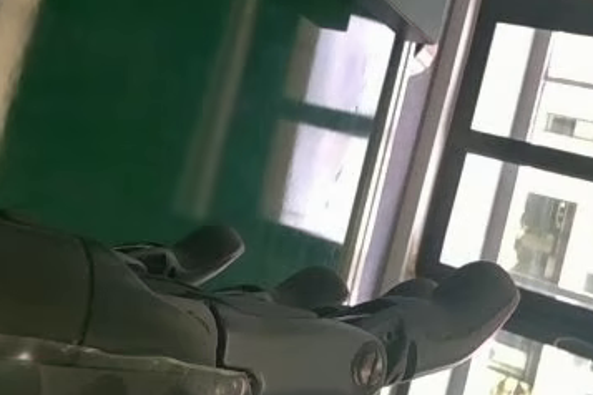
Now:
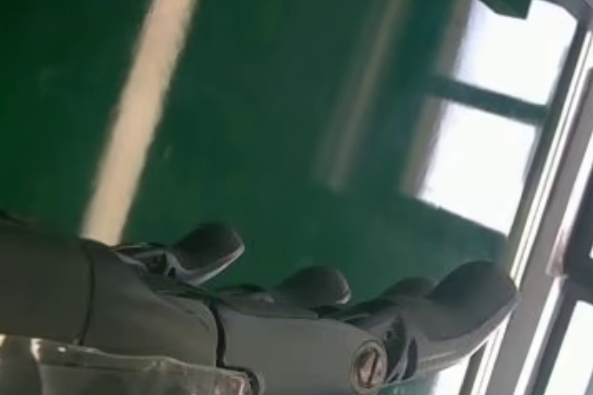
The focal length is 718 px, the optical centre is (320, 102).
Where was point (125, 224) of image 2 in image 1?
out of view
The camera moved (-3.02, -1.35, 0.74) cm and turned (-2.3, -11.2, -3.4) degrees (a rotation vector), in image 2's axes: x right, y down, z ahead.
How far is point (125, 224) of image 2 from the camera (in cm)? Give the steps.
Match in image 1: out of view, so can't triangulate
Estimated depth ≈ 36.6 cm
